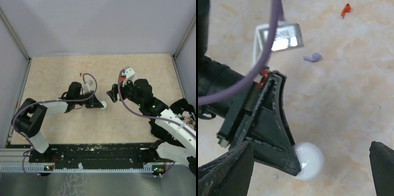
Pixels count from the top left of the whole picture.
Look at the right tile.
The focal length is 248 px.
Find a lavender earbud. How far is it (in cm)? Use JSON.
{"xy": [313, 57], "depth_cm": 47.2}
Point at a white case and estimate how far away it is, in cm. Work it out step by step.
Location: (307, 160)
Edge pixels: (309, 142), (310, 179)
Span in the image = √((310 - 309)² + (179 - 142)²) = 37 px
Real span ≈ 4.5 cm
Distance = focal length · real span / span in the image = 248 · 4.5 / 37 = 30.2 cm
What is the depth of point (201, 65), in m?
0.268
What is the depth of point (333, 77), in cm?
45.5
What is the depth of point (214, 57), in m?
0.520
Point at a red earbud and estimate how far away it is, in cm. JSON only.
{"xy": [345, 9], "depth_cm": 50.6}
